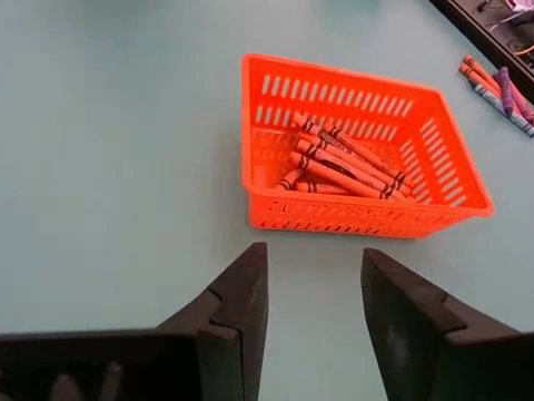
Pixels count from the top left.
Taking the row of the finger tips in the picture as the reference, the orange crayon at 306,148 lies above it.
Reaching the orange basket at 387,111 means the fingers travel 6.8cm right, 2.3cm up and 18.8cm forward.
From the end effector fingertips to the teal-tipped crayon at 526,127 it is 36.6cm.
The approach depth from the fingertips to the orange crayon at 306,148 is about 15.5cm.
